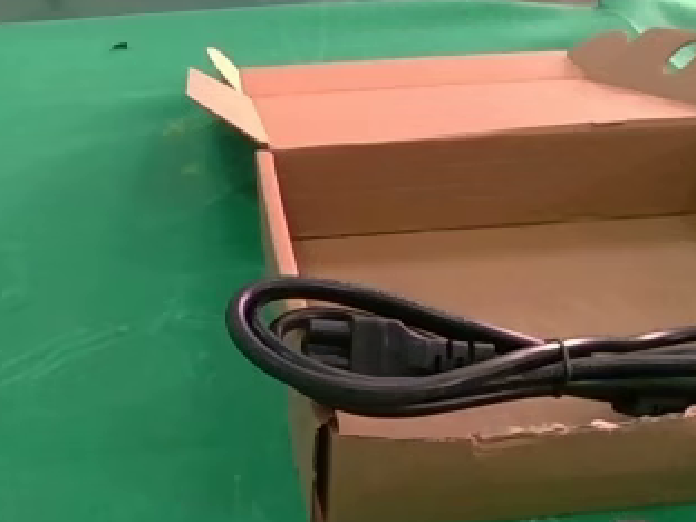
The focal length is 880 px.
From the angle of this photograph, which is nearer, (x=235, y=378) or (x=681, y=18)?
(x=235, y=378)

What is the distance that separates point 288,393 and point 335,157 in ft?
0.427

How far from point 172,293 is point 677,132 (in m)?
0.263

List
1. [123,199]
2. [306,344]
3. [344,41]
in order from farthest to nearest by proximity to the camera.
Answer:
[344,41] → [123,199] → [306,344]

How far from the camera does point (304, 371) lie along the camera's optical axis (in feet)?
0.858

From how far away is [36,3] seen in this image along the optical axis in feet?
8.881

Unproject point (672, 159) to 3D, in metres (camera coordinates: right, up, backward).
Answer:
(0.164, 0.053, -0.463)

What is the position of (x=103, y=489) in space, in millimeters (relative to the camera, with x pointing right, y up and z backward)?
(-87, -81, -313)

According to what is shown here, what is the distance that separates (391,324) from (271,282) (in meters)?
0.041

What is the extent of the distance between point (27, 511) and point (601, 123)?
0.316 metres

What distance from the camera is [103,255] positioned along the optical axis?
441 millimetres

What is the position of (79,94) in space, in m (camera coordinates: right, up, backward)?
(-0.189, 0.117, -0.594)

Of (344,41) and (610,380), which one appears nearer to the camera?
(610,380)

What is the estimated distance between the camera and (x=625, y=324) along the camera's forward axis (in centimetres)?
40.6

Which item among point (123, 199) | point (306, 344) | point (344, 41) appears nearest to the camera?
point (306, 344)

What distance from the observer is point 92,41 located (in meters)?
0.690

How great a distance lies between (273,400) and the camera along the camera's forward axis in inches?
14.16

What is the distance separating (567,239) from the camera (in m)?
0.462

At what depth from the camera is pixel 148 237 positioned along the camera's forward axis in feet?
1.497

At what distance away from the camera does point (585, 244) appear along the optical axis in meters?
0.459

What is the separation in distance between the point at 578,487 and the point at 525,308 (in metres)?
0.119

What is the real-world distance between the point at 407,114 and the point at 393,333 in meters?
0.221

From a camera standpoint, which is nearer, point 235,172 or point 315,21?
point 235,172
